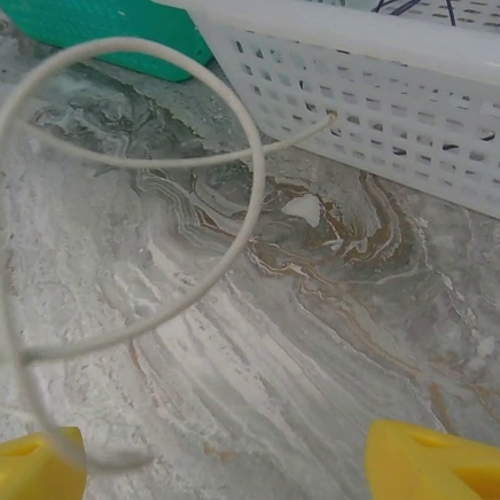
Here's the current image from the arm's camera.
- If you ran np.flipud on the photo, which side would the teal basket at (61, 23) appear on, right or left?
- Left
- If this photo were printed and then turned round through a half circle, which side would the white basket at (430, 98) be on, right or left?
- Left
